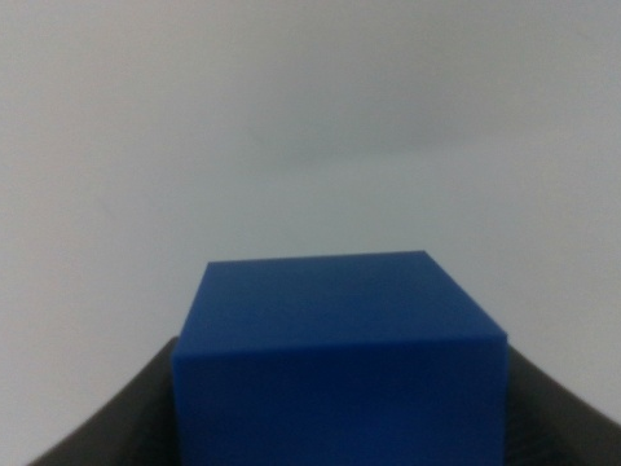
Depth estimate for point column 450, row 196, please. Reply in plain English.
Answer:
Point column 450, row 196 is at a depth of 210 mm.
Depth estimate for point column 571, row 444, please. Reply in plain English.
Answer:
Point column 571, row 444 is at a depth of 76 mm.
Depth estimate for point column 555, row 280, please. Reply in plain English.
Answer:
Point column 555, row 280 is at a depth of 219 mm.
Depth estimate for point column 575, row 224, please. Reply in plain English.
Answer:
Point column 575, row 224 is at a depth of 216 mm.
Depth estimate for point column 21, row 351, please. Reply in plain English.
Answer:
Point column 21, row 351 is at a depth of 203 mm.
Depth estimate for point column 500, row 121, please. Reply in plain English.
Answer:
Point column 500, row 121 is at a depth of 207 mm.
